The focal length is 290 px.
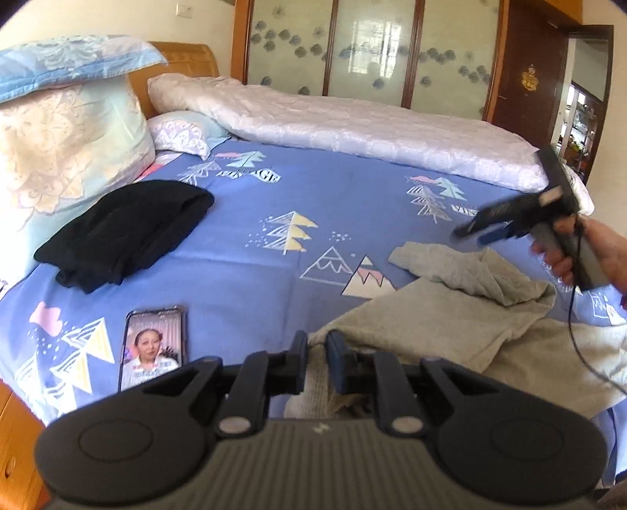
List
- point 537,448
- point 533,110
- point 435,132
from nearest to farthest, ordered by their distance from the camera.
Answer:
point 537,448 → point 435,132 → point 533,110

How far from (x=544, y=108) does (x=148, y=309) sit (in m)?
2.896

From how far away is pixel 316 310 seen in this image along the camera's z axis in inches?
13.33

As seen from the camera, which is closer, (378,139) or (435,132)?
(378,139)

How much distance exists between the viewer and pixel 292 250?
428mm

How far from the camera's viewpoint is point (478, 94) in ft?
5.310

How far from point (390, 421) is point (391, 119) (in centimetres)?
127.1

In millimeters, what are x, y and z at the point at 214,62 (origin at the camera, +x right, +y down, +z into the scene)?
(-609, -1190, 1286)

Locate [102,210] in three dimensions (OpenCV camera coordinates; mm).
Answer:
(-344, -96, 360)

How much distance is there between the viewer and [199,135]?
732 mm

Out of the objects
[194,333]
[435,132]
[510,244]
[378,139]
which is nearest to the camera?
[194,333]

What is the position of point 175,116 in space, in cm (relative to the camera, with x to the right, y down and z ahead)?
(-46.0, -48.6, 75.1)

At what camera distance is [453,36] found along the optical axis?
139.4cm

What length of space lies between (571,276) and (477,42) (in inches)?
83.38

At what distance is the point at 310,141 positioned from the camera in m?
0.849

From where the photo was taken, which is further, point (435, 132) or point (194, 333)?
point (435, 132)

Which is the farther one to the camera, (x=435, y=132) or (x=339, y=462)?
(x=435, y=132)

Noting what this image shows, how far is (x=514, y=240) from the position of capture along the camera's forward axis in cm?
55.4

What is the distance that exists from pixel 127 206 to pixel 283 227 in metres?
0.264

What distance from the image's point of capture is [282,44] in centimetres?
158.0

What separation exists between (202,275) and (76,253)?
17.8 cm

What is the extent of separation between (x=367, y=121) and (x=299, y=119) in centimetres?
26.3

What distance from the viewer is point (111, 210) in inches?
14.45
